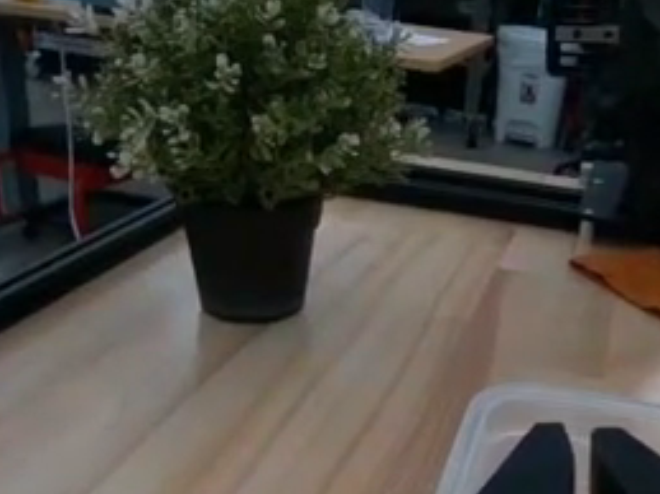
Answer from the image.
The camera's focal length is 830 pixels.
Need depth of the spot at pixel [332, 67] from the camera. Approximately 45.1 centimeters.
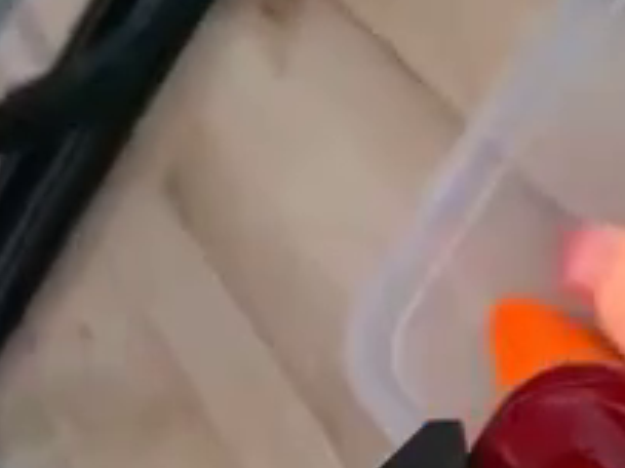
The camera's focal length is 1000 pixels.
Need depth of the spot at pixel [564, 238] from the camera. Approximately 35.8 centimeters.
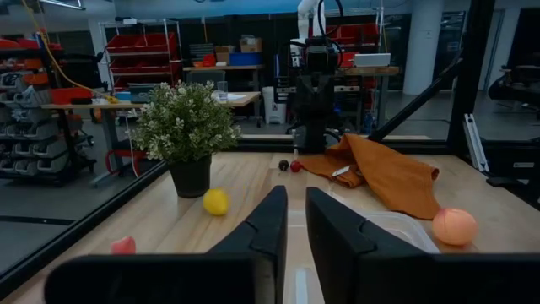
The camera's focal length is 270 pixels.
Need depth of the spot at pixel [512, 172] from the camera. Approximately 69.6 centimeters.
